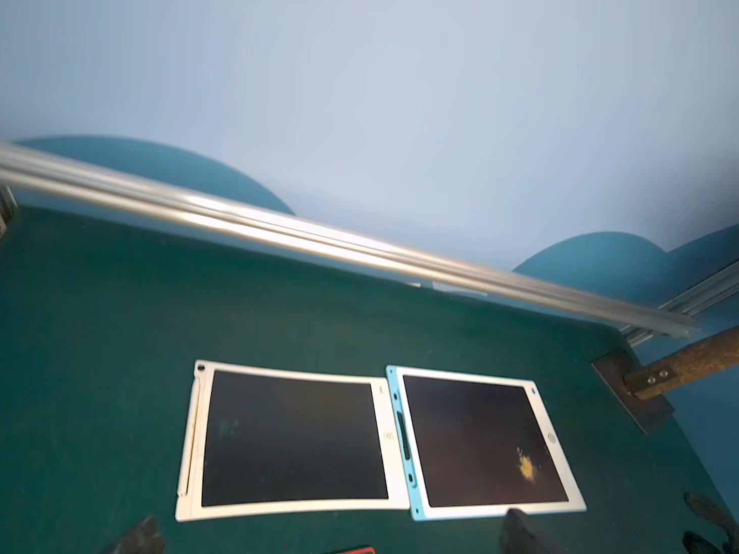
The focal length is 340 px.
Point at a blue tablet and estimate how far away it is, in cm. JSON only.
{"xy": [479, 445], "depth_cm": 46.3}
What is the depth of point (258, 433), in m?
0.373
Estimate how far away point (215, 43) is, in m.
0.329
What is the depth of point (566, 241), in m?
0.564
